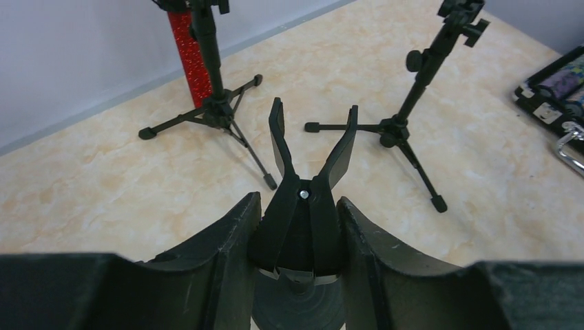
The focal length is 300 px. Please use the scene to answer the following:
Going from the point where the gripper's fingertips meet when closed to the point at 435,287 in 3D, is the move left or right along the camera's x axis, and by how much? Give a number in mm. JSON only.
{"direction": "right", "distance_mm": 21}

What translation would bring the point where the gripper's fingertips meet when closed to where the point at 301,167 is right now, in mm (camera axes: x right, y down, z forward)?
(7, -16, 251)

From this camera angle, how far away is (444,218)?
1.234ft

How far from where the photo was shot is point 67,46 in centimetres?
37.1

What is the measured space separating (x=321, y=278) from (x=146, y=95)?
17.25 inches

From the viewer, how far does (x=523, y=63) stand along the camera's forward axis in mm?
550

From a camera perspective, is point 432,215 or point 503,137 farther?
point 503,137

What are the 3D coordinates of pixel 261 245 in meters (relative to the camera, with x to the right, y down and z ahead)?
(-0.013, 0.030, 0.109)

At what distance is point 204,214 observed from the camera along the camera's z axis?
1.170 feet

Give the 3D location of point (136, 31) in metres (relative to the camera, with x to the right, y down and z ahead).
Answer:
(-0.226, -0.188, 0.415)

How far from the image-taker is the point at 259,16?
53.5 centimetres

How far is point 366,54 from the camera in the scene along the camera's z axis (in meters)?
0.531

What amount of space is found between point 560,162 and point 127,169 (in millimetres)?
610

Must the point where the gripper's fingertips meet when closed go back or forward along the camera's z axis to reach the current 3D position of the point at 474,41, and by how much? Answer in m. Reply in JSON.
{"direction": "forward", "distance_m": 0.126}

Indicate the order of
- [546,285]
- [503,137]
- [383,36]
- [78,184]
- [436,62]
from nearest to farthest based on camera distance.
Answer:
[546,285]
[436,62]
[78,184]
[503,137]
[383,36]

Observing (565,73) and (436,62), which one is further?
(565,73)

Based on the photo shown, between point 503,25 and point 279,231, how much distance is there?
735 millimetres

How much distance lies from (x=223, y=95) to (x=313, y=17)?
13.17 inches

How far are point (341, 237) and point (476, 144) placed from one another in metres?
0.419

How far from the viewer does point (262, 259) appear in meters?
0.107

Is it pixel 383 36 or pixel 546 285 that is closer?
pixel 546 285

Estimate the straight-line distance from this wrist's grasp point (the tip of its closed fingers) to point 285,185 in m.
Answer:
0.030

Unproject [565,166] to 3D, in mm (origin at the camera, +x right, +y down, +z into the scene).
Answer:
(395, 1, 433)

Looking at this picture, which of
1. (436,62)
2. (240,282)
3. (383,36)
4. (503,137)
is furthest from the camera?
(383,36)

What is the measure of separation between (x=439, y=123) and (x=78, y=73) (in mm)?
525

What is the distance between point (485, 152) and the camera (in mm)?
436

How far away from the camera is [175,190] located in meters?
0.371
